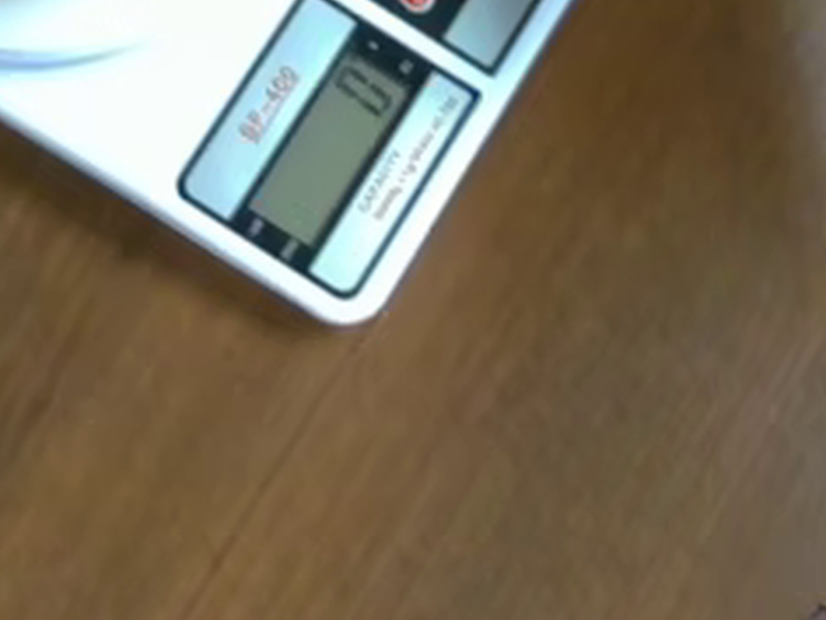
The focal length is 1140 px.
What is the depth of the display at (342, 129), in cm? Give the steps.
Real span: about 4.9 cm
Opposite edges: (281, 226), (378, 72)
Span in pixels = sqrt((378 - 281)^2 + (226 - 72)^2) = 182 px
Depth = focal length * real span / span in pixels = 1140 * 4.9 / 182 = 30.7 cm
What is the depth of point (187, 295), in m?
0.31
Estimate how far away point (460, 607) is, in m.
0.29
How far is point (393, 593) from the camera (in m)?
0.30
